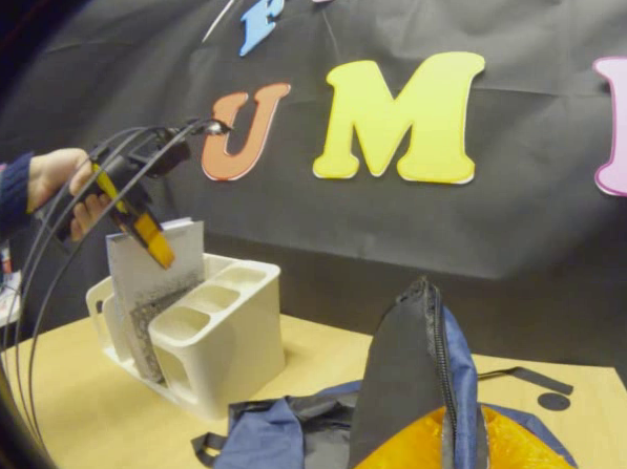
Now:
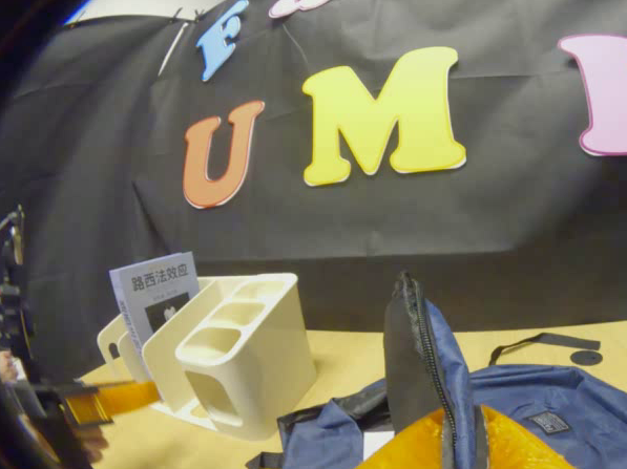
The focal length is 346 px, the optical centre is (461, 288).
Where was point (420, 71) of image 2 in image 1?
[443, 76]
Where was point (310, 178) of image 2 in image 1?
[318, 170]
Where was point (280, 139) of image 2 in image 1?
[298, 125]
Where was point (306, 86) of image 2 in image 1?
[330, 76]
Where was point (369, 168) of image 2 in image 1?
[376, 169]
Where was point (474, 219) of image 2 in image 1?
[468, 240]
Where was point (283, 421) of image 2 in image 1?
[234, 408]
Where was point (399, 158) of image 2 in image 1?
[407, 164]
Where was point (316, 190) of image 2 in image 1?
[322, 182]
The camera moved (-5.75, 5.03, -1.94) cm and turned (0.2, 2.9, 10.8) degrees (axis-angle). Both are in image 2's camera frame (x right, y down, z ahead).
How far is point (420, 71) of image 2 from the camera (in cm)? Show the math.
Match in image 1: (443, 76)
Lens distortion: too large to triangulate
Depth: about 55.2 cm
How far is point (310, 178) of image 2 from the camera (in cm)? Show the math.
Match in image 1: (318, 170)
Lens distortion: too large to triangulate
Depth: about 64.5 cm
